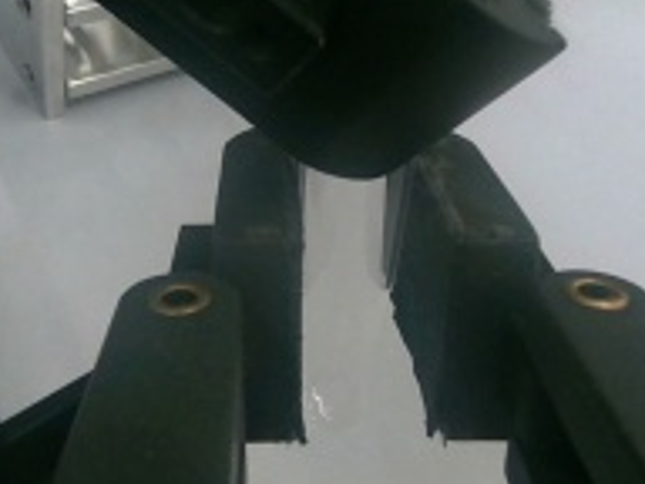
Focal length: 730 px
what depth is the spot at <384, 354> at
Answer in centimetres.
The camera is 21.5 centimetres from the spot at <384, 354>.
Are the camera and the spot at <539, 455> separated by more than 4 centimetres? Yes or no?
Yes.
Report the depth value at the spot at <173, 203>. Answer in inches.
Roughly 8.9 inches from the viewpoint.
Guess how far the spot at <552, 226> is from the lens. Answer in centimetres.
26.1 centimetres.
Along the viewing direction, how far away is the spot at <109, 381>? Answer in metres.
Estimated at 0.061 metres.
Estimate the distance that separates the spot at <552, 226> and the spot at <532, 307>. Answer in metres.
They're about 0.195 metres apart.
